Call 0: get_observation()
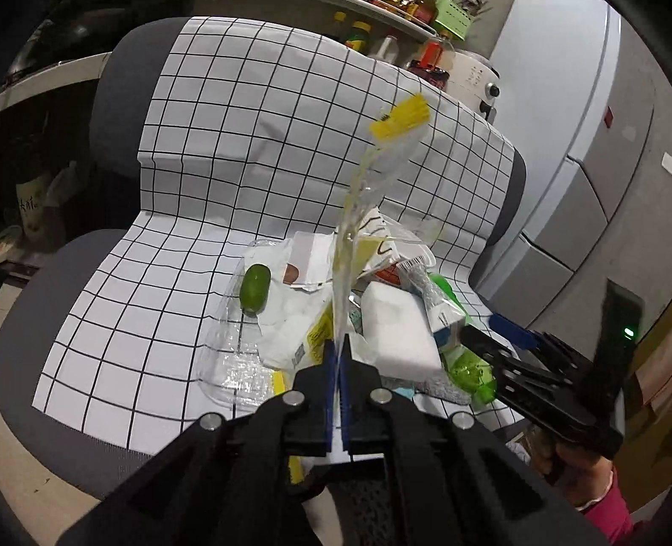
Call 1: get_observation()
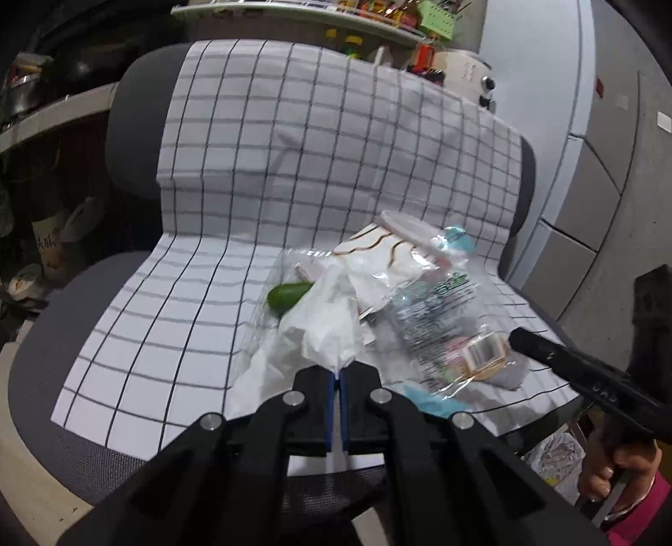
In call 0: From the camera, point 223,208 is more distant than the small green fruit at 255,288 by 11 cm.
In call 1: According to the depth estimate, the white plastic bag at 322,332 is 11 cm from the camera.
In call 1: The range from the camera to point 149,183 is 30 cm.
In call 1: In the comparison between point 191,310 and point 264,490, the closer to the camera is point 264,490.
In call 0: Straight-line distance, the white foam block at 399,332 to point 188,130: 37 cm.
